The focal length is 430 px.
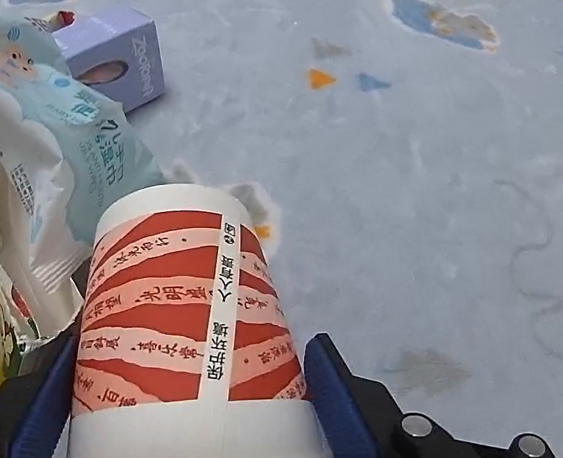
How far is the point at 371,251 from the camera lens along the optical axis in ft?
0.565

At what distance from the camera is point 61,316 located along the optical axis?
116 millimetres

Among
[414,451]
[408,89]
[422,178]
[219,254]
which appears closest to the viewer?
[414,451]

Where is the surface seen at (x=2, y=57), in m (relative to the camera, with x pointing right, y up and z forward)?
(-0.090, 0.059, 0.111)

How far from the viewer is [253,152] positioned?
0.627ft

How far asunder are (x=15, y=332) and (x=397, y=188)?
6.39 inches

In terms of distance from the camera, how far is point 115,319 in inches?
3.64

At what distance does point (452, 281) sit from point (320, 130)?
92mm

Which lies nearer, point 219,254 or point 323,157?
point 219,254

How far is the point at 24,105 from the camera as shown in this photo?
0.104 m

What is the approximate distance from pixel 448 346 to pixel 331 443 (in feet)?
0.287

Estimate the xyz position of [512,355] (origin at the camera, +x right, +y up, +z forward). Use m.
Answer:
(0.100, -0.051, 0.155)

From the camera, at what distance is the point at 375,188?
0.187 metres

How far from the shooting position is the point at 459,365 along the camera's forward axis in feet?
0.500

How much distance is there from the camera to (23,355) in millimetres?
100

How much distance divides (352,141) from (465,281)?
83 millimetres

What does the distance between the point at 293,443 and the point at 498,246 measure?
14.2 cm

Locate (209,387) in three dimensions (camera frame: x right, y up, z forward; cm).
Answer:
(-1.4, -3.2, 8.1)

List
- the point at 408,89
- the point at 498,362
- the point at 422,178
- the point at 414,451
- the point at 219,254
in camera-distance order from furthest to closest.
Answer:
the point at 408,89 > the point at 422,178 > the point at 498,362 > the point at 219,254 > the point at 414,451

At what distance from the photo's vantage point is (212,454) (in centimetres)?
7.2

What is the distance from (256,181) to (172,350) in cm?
10.9

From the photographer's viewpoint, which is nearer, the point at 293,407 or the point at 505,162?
the point at 293,407

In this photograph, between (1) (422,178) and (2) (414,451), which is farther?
(1) (422,178)
